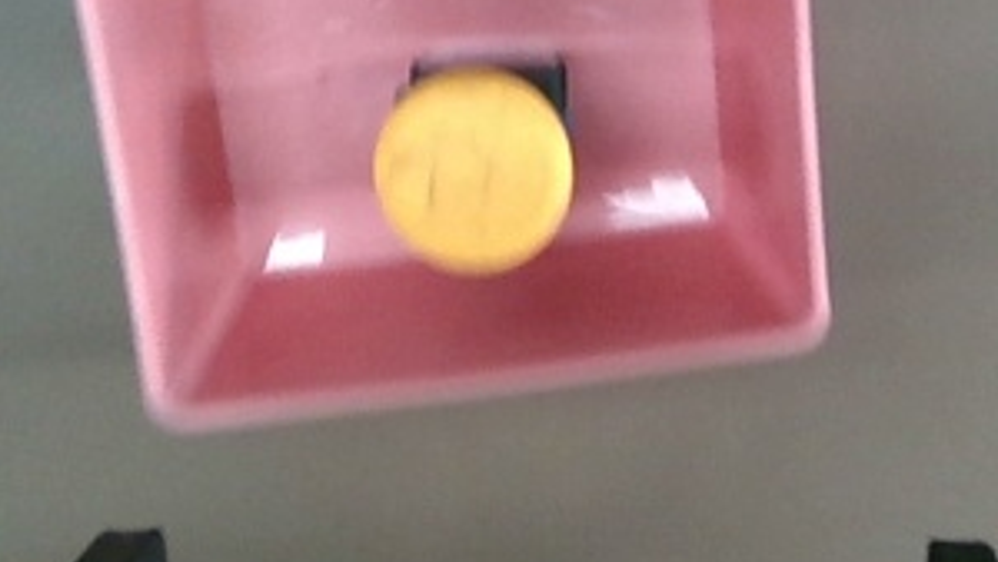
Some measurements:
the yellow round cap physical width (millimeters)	38
